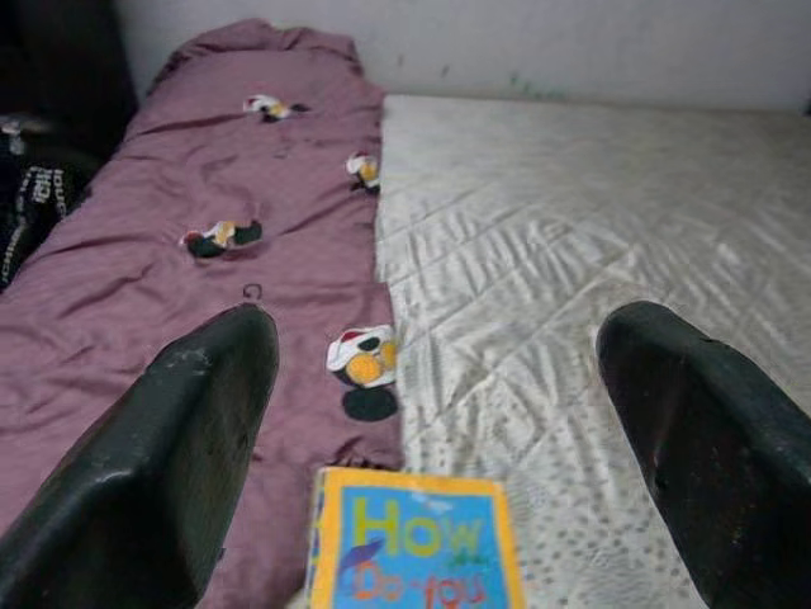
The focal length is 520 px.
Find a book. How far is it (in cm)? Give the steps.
Location: (413, 553)
Endpoints: (312, 537), (512, 537)
Size in pixels = 512 − 312 = 200 px
True size ≈ 15.8 cm
Depth = focal length × true size / size in pixels = 520 × 15.8 / 200 = 41.1 cm
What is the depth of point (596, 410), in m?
0.53
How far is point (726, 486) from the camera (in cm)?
6.6
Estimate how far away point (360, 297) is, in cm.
60.0
